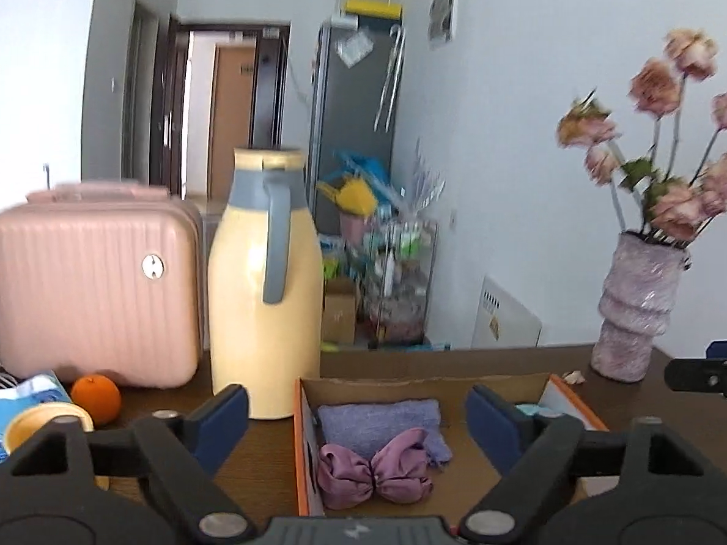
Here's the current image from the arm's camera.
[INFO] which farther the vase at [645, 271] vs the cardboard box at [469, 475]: vase
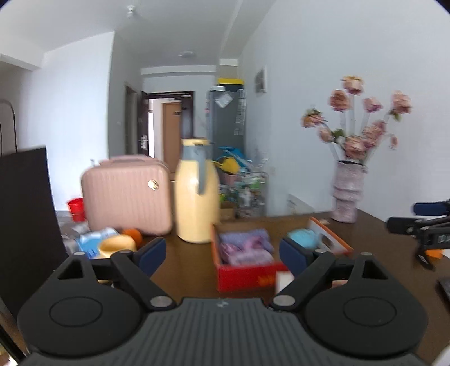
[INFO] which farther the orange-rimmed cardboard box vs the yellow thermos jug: yellow thermos jug
